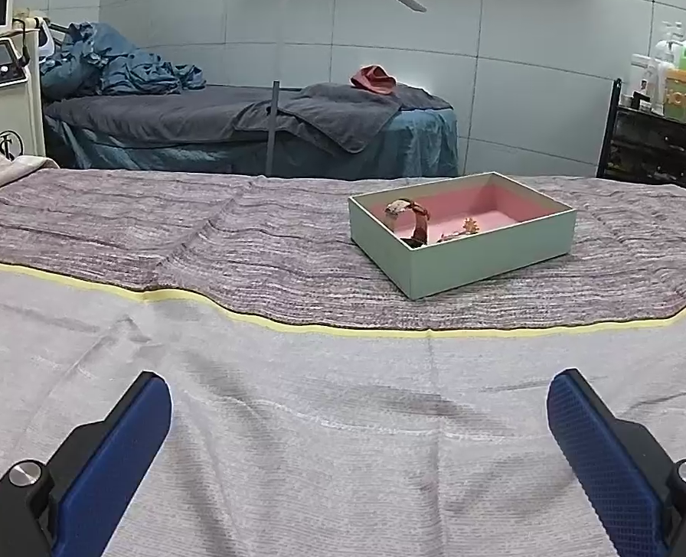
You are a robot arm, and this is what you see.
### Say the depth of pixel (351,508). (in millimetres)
214

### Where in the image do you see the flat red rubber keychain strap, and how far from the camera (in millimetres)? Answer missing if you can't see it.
missing

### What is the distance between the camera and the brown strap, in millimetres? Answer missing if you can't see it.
496

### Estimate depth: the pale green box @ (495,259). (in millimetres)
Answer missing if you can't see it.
426

